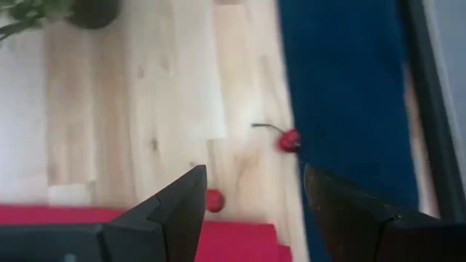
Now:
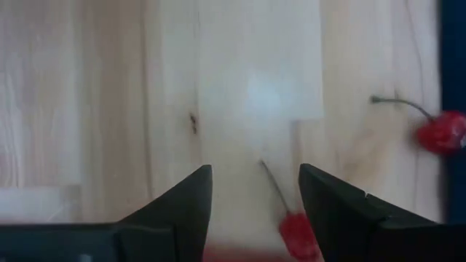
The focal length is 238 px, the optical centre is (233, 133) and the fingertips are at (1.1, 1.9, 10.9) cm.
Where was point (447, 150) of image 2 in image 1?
[290, 149]
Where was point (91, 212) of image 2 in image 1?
[101, 196]
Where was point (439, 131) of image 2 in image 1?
[285, 139]
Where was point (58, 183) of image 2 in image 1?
[84, 180]
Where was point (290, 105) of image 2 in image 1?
[206, 132]
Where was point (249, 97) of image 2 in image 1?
[184, 129]
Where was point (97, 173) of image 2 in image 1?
[104, 174]
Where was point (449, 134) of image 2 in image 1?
[290, 140]
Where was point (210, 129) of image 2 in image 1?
[164, 147]
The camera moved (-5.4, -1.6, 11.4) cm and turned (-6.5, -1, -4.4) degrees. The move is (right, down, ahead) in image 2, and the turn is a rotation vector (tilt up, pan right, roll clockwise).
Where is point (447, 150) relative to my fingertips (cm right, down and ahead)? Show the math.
Same point in image 1: (290, 149)
Lens distortion: small
Corrected for the turn = (290, 149) rotated by (6.5, 1, 4.4) degrees = (294, 127)
Shift in x = 294 - 447 = -153 px
Pixels from centre = 294 - 233 = 61 px
Depth = (focal length * move right - pixels from centre * move ahead) / shift = (238 * (-5.4) - 61 * 11.4) / (-153) = (-1285.2 - 695.4) / (-153) = -1980.6 / (-153) = 12.9 cm
Right of the camera: about 11.8 cm
Down from the camera: about 0.9 cm
Offset = (right, down, depth) - fingertips = (11.8, 0.9, 12.9) - (1.1, 1.9, 10.9) = (10.7, -1.0, 2.0) cm
Between the fingers? no
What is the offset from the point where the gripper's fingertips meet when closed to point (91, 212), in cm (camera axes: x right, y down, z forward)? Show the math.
Same point in image 1: (101, 196)
Lens distortion: small
Corrected for the turn = (101, 196) rotated by (6.5, 1, 4.4) degrees = (106, 158)
Shift in y = 158 - 212 = -54 px
Pixels from centre = 158 - 133 = 25 px
Depth = (focal length * move down - pixels from centre * move ahead) / shift = (238 * (-1.6) - 25 * 11.4) / (-54) = (-380.8 - 285) / (-54) = -665.8 / (-54) = 12.3 cm
Right of the camera = (x - centre x) * depth / focal length = (91 - 233) * 12.3 / 238 = -7.3 cm
Down from the camera = (y - centre y) * depth / focal length = (212 - 133) * 12.3 / 238 = 4.1 cm
Offset = (right, down, depth) - fingertips = (-7.3, 4.1, 12.3) - (1.1, 1.9, 10.9) = (-8.4, 2.2, 1.4) cm
Between the fingers? no
